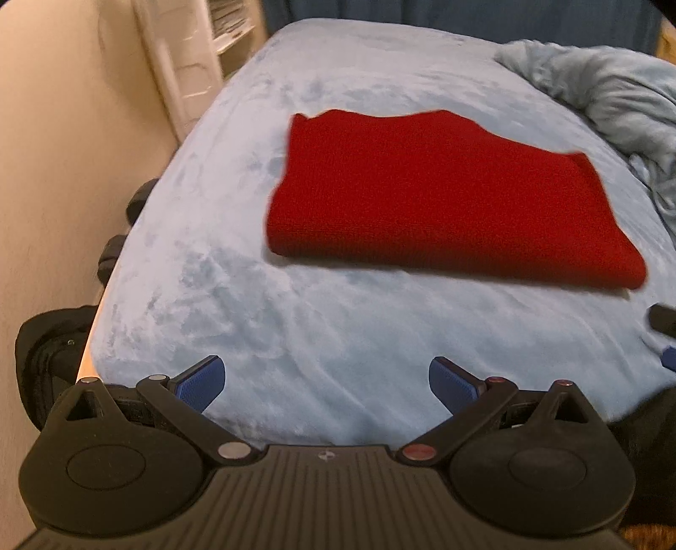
Query: I'd like to know the distance between pixel (224, 124) and pixel (455, 141). Give it in centimeters. Reply in plain English.
Result: Between pixel (224, 124) and pixel (455, 141), the distance is 39.0 centimeters.
Query: I want to know how far pixel (244, 46) is from pixel (342, 237). Give it in centimeters. Reply in plain English.
Result: In the real scene, pixel (244, 46) and pixel (342, 237) are separated by 129.0 centimeters, point to point.
Query: Say the depth of pixel (244, 46). Give it in centimeters. Reply in plain English.
Result: In this image, the depth of pixel (244, 46) is roughly 104.2 centimeters.
